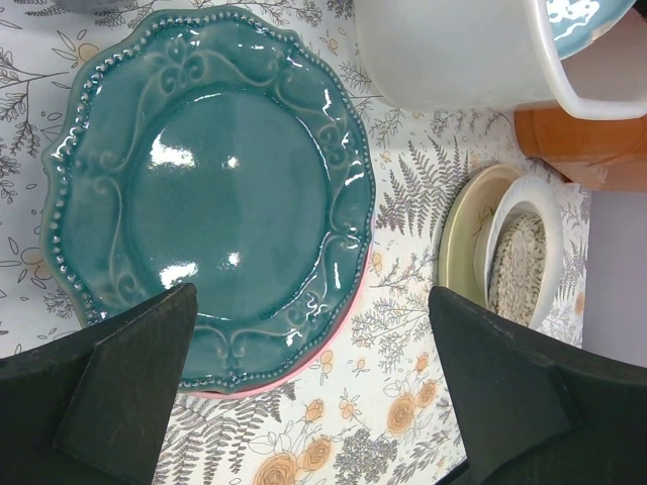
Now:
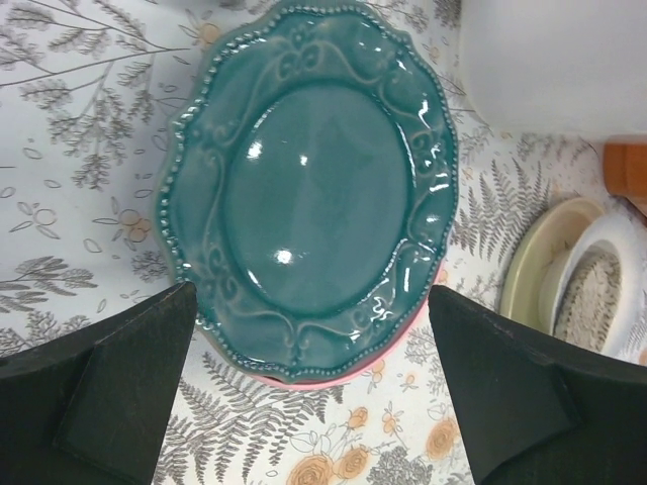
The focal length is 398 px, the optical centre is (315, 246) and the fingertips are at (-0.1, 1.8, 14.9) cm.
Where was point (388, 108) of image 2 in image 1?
[288, 107]
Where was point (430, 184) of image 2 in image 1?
[344, 175]
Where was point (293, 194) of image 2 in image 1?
[202, 207]
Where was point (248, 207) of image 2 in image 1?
[155, 228]
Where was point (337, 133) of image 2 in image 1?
[239, 140]
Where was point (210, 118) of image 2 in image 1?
[93, 145]
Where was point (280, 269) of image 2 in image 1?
[202, 283]
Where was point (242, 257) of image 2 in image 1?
[157, 278]
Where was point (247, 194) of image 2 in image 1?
[151, 215]
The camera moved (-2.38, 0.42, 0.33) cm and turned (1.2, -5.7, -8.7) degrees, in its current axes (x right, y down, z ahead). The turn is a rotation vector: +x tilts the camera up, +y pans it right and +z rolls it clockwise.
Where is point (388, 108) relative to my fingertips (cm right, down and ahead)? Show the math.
Match in image 1: (288, 107)
Lens distortion: small
With the camera's turn undone = (288, 107) rotated by (-1.2, 5.7, 8.7) degrees = (348, 117)
Shift in x = 348 - 388 = -40 px
Pixels from centre = 348 - 315 = 33 px
Depth = (focal length · move right - pixels from centre · move ahead) / shift = (398 · (-2.38) - 33 · 0.33) / (-40) = (-947.24 - 10.89) / (-40) = -958.13 / (-40) = 24.0 cm
Right of the camera = (x - centre x) · depth / focal length = (388 - 315) · 24.0 / 398 = 4.4 cm
Down from the camera = (y - centre y) · depth / focal length = (108 - 246) · 24.0 / 398 = -8.3 cm
Offset = (right, down, depth) - fingertips = (4.4, -8.3, 24.0) - (-0.1, 1.8, 14.9) = (4.5, -10.1, 9.1) cm
Between the fingers? no
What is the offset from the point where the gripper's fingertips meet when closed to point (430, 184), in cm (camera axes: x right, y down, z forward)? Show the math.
Match in image 1: (344, 175)
Lens distortion: small
With the camera's turn undone = (344, 175) rotated by (-1.2, 5.7, 8.7) degrees = (394, 191)
Shift in x = 394 - 430 = -36 px
Pixels from centre = 394 - 315 = 79 px
Depth = (focal length · move right - pixels from centre · move ahead) / shift = (398 · (-2.38) - 79 · 0.33) / (-36) = (-947.24 - 26.07) / (-36) = -973.31 / (-36) = 27.0 cm
Right of the camera = (x - centre x) · depth / focal length = (430 - 315) · 27.0 / 398 = 7.8 cm
Down from the camera = (y - centre y) · depth / focal length = (184 - 246) · 27.0 / 398 = -4.2 cm
Offset = (right, down, depth) - fingertips = (7.8, -4.2, 27.0) - (-0.1, 1.8, 14.9) = (7.9, -6.0, 12.1) cm
Between the fingers? no
